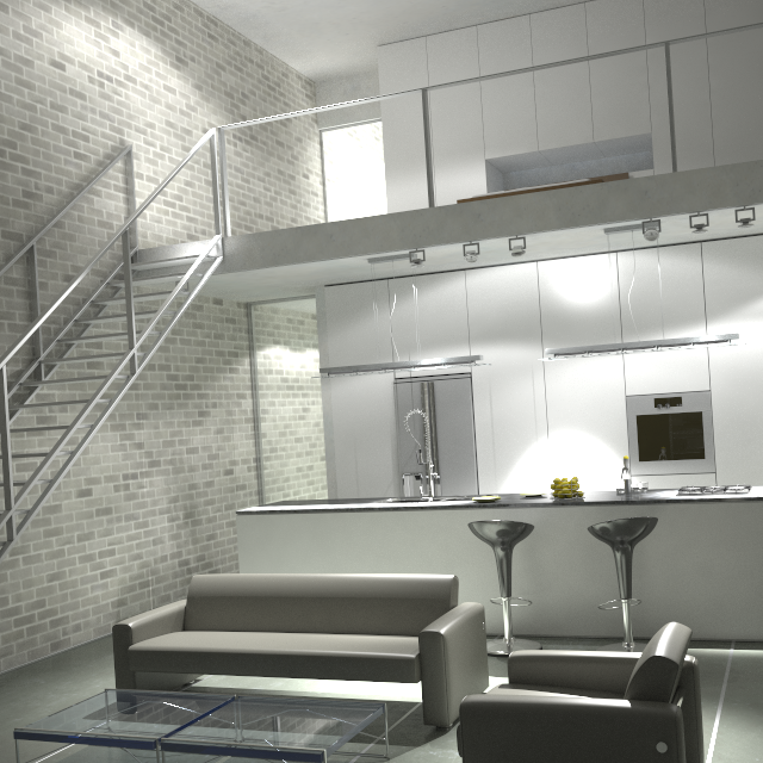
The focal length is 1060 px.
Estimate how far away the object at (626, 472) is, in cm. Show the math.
Opposite edges: (625, 455), (626, 495)
Real size ≈ 30.6 cm
Size in the image = √((626 − 625)² + (495 − 455)²) = 40 px
Depth = focal length × real size / size in the image = 1060 × 30.6 / 40 = 810.9 cm
